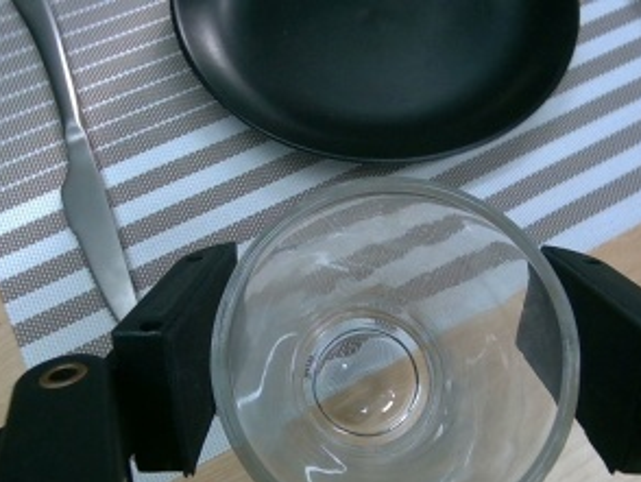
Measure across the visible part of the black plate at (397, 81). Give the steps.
Real size ≈ 17.6 cm
Opposite edges: (201, 80), (559, 80)
Size in the image = 559 - 201 = 358 px
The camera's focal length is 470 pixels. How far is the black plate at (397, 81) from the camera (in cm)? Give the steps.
Depth = focal length * real size / size in the image = 470 * 17.6 / 358 = 23.1 cm
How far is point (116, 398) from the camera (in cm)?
6.8
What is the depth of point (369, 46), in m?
0.255
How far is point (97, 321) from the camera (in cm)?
21.4
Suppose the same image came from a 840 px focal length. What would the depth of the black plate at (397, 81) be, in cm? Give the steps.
Depth = focal length * real size / size in the image = 840 * 17.6 / 358 = 41.3 cm
